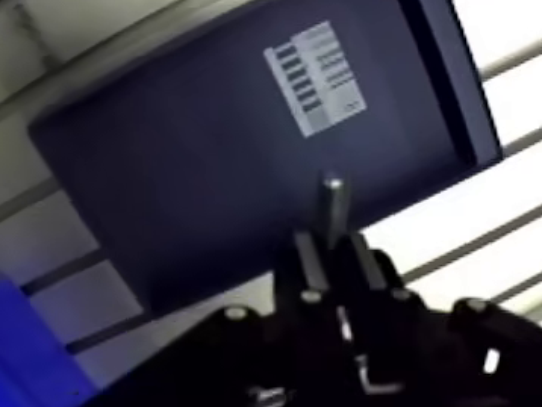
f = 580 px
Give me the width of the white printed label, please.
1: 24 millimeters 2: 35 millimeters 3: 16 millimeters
2
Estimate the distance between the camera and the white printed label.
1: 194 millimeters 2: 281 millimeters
2
